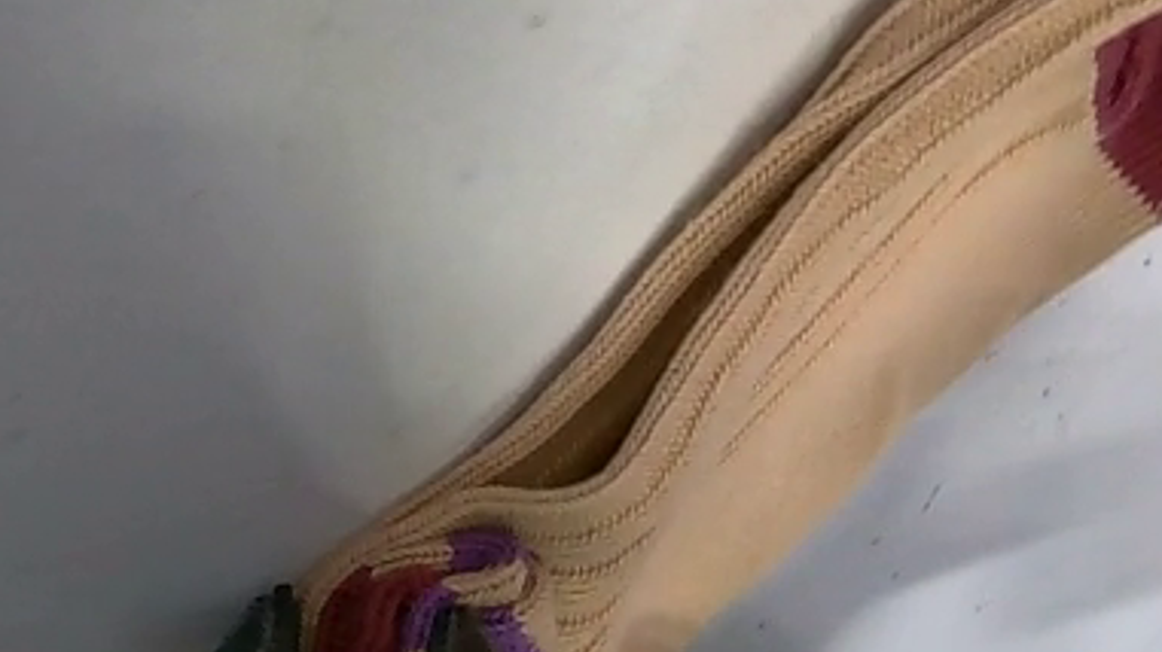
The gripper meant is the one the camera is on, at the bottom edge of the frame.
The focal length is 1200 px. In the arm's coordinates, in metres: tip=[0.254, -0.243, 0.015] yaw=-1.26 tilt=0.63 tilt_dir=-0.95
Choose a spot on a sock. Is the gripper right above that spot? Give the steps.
Sock: pixel (1065, 83)
Spot straight below the gripper: (372, 627)
Error right in the image ≈ 0.108 m
Error up in the image ≈ 0.049 m
Image right, in the arm's axes = (cos(yaw), sin(yaw)) = (cos(-1.26), sin(-1.26)) = (0.306, -0.952)
Image up, in the arm's axes = (-sin(yaw), cos(yaw)) = (0.952, 0.306)
Move = error right × image right + error up × image up = 0.108 × (0.306, -0.952) + 0.049 × (0.952, 0.306) = (0.080, -0.088) m
New position = tip + move = (0.254, -0.243) + (0.080, -0.088) = (0.334, -0.331) m
Length of the move = √(0.080² + (-0.088)²) = 0.119 m
Lined up (within 0.02 m)? 0.119 ≥ 0.02, so no
